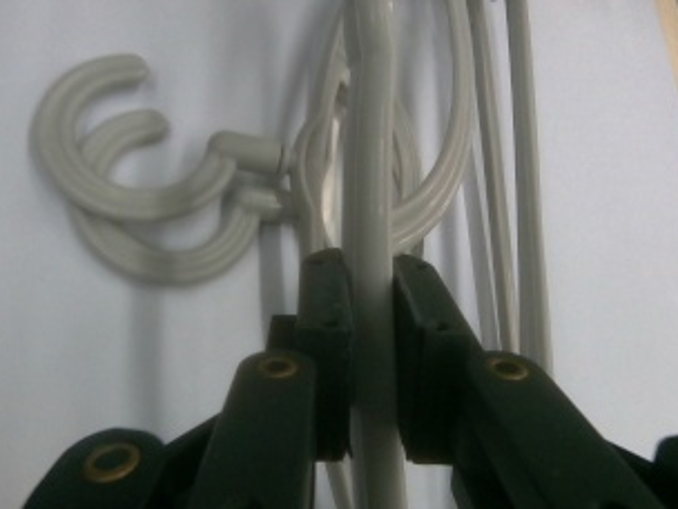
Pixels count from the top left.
sensor-to-spot at pixel <598, 304> distance - 278 mm
more distant: the spot at pixel <299, 173> or the spot at pixel <395, 494> - The spot at pixel <299, 173>
the spot at pixel <217, 108> camera range - 192 mm
the spot at pixel <598, 304> → the spot at pixel <257, 445> length - 271 mm
depth of the spot at pixel <257, 445> - 56 mm
camera depth of the spot at pixel <375, 168> - 108 mm
the spot at pixel <110, 126> camera range - 169 mm
the spot at pixel <217, 108> / the spot at pixel <375, 168> distance - 109 mm
